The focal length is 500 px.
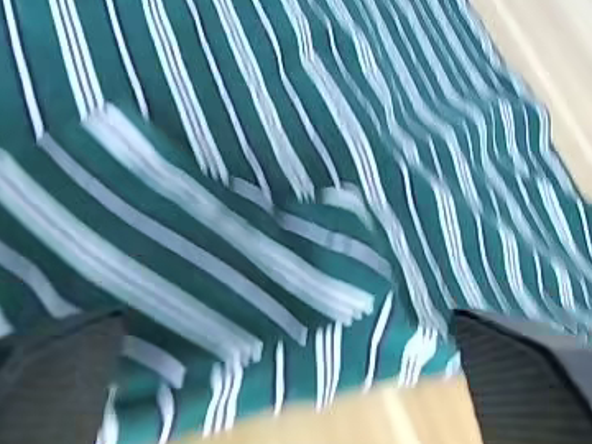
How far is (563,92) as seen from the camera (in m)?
0.420

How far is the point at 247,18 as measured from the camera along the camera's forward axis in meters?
0.243

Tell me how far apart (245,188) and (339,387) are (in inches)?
3.17

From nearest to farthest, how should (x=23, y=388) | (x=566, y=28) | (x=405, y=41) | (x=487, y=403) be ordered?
1. (x=23, y=388)
2. (x=487, y=403)
3. (x=405, y=41)
4. (x=566, y=28)

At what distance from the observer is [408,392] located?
185mm

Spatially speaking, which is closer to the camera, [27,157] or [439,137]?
[27,157]

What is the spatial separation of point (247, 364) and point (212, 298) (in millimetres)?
23

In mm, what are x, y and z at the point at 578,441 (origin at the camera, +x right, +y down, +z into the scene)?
(35, 28, 64)

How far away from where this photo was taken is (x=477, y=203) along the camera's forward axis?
0.277 metres

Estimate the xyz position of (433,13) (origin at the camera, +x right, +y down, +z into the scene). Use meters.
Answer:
(0.089, -0.136, 0.362)

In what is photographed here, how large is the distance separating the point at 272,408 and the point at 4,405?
10.3 cm

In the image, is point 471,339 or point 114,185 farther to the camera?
point 114,185

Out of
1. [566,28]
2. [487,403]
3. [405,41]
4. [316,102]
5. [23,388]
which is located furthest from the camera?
[566,28]

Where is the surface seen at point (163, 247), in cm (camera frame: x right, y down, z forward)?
(-4.2, 0.8, 15.6)

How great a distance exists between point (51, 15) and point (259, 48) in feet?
0.294

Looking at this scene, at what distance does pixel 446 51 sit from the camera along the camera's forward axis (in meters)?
0.346

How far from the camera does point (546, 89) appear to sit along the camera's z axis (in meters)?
0.405

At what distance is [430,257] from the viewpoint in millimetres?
231

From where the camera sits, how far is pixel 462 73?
1.122 feet

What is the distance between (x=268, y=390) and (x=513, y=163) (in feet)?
0.772

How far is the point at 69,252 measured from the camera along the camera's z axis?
0.463ft

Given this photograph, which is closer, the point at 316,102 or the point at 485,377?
the point at 485,377

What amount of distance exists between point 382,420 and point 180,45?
0.547 feet
